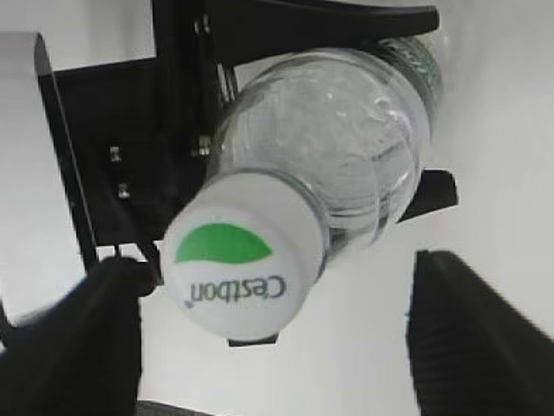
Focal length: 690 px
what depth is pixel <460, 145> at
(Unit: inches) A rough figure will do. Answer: 12 inches
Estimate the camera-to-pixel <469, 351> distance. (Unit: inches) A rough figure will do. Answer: 4 inches
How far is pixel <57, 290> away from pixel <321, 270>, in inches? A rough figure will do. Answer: 3 inches
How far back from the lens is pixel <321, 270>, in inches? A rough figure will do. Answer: 6 inches
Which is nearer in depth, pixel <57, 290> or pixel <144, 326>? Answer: Pixel <57, 290>
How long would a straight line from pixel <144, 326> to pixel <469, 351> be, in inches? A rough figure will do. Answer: 13 inches
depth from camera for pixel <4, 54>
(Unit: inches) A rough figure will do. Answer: 6 inches
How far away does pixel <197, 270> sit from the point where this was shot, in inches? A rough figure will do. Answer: 6 inches
